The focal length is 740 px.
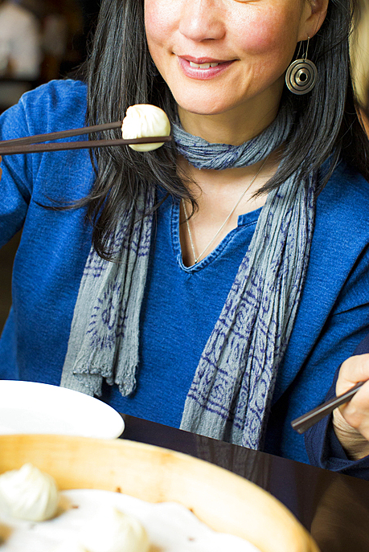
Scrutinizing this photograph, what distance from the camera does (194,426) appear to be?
1.32 meters

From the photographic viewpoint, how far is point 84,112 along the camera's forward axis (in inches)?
56.5

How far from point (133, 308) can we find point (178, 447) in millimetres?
466

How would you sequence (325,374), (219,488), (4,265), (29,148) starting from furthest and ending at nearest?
(4,265) → (325,374) → (29,148) → (219,488)

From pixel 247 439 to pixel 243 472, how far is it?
1.38 ft

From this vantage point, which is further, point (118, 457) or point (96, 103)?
point (96, 103)

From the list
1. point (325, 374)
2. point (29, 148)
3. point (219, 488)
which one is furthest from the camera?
point (325, 374)

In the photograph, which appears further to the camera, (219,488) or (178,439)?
(178,439)

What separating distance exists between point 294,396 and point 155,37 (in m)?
0.69

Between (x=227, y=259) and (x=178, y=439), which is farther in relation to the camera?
(x=227, y=259)

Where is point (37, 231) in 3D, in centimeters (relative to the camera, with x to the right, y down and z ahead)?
(-28, -9, 142)

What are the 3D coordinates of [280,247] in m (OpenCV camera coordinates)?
(0.17, -0.05, 1.33)

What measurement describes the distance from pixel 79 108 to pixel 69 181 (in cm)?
15

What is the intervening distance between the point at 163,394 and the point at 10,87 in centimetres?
477

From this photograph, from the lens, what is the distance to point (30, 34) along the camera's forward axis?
6344 millimetres

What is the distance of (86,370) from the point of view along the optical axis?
130cm

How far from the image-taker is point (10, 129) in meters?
1.40

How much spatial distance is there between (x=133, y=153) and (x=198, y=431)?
0.52 meters

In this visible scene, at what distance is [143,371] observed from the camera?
4.51 ft

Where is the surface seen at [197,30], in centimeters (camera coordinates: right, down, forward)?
(2, -38, 113)

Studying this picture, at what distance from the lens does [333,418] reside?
3.51 ft

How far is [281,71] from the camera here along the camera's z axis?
4.11 ft

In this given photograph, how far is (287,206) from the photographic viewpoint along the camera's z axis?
136 centimetres
